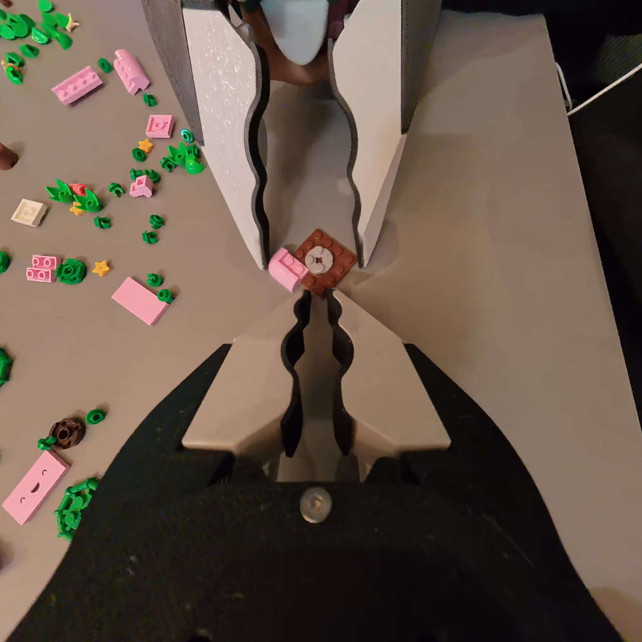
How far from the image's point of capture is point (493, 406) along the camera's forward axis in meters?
0.14

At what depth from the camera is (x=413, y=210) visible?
0.543 ft

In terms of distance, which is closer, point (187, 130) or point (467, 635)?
point (467, 635)

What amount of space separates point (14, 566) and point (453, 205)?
11.98 inches

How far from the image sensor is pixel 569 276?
0.15 metres

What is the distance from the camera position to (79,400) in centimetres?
15.2

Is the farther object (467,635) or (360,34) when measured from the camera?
(360,34)

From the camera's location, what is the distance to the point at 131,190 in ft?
0.58

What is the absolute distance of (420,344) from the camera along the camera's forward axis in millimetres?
147

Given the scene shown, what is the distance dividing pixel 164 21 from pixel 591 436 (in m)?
0.25

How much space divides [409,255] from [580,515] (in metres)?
0.15

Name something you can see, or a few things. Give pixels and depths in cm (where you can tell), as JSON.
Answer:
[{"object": "plain beige counter", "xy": [468, 243], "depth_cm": 15.8}, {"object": "pink brick", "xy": [287, 269], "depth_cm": 15.5}, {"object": "white cable", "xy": [604, 91]}, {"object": "brown plate", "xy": [342, 261], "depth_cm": 15.9}]

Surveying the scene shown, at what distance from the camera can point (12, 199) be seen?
0.19m

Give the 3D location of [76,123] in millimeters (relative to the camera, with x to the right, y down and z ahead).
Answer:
(-179, -145, 198)

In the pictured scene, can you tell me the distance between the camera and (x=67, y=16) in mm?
217

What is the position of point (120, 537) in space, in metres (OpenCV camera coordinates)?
(-0.036, 0.039, 0.049)

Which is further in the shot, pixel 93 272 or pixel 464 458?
pixel 93 272

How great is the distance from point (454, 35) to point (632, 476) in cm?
29.1
